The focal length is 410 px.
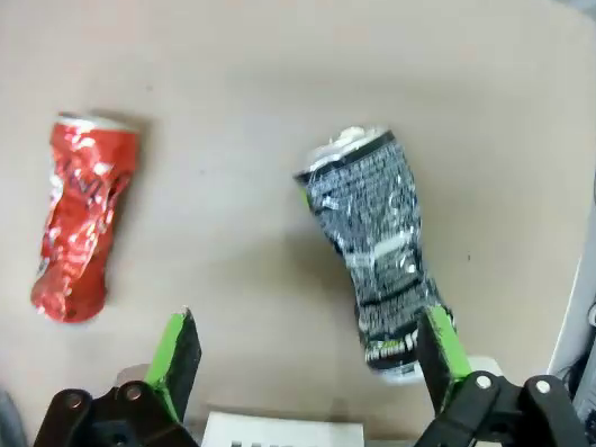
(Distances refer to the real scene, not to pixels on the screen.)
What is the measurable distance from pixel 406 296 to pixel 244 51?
0.557 feet

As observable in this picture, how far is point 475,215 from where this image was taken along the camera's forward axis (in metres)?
0.244

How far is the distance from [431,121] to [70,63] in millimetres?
241

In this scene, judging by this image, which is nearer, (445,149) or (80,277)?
(80,277)

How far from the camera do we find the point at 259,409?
0.897ft

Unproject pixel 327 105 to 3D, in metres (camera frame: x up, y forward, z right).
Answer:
(0.070, 0.235, 0.018)

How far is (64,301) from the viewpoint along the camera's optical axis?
8.20 inches

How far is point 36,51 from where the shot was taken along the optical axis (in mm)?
231

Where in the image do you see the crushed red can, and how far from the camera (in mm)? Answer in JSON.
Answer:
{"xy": [81, 218], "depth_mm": 212}

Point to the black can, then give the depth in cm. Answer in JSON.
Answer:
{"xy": [376, 262], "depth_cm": 20.6}

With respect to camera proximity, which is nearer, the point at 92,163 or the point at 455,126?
the point at 92,163

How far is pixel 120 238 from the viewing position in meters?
0.253

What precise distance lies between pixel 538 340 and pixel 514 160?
0.444 ft

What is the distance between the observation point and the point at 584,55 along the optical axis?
0.221 metres

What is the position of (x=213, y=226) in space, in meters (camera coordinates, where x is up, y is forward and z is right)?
(-0.002, 0.250, -0.053)

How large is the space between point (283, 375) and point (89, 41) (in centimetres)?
26.4

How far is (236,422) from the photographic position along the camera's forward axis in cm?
26.2

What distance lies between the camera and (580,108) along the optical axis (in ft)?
0.748

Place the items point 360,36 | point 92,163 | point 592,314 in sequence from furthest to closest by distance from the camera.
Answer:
point 592,314 > point 360,36 > point 92,163
